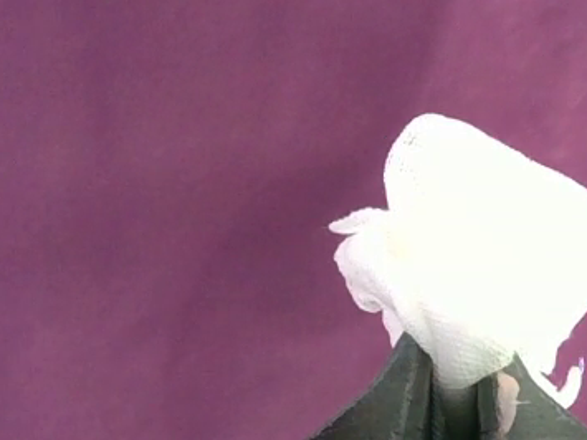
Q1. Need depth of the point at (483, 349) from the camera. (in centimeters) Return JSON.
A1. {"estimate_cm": 11.3}

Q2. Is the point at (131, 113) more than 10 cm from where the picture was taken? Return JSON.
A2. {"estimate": true}

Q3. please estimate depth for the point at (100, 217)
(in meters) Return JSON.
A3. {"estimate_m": 0.242}

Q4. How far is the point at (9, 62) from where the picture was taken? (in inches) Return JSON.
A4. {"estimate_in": 9.5}

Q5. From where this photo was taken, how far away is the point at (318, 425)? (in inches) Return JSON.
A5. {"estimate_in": 9.5}

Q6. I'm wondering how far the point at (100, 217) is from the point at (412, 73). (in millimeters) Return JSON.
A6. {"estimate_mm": 107}

